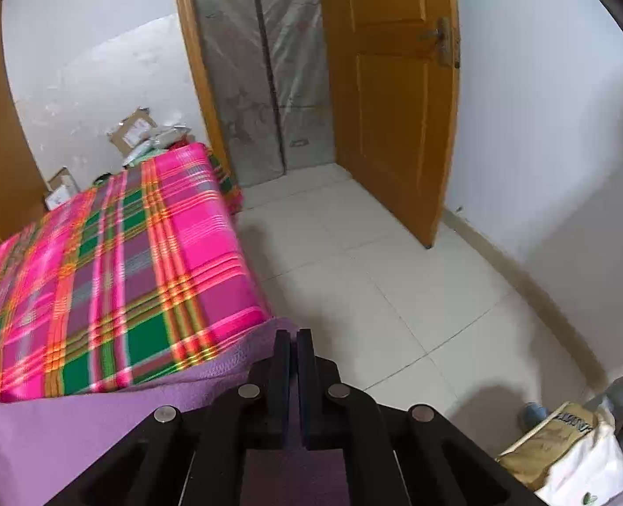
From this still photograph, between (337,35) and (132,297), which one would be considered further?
(337,35)

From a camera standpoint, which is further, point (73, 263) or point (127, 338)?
point (73, 263)

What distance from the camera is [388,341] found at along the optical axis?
88.7 cm

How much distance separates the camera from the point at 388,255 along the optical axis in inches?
46.91

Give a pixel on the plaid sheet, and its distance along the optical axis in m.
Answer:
[121, 265], 0.222 m

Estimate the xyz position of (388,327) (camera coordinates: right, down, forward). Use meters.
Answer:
(0.284, 0.267, 0.928)

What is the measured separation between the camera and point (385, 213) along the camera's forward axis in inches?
56.12

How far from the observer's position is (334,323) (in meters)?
0.963

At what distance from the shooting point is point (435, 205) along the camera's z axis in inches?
41.38

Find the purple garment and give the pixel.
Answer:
(55, 432)

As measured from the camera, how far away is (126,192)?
35.5 centimetres

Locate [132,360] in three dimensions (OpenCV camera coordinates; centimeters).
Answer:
(-12.3, 7.4, 14.5)

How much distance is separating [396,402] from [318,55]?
1.884 meters

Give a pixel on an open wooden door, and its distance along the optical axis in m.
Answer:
(393, 111), 1.080 m

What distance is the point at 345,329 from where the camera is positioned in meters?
0.940

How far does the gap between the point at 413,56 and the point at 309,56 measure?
865mm

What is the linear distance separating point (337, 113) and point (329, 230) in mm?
857

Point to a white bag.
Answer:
(573, 454)

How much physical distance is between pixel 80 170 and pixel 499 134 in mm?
1928

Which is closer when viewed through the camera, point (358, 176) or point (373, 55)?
point (373, 55)

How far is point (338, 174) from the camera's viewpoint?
70.94 inches

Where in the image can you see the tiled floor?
(384, 287)
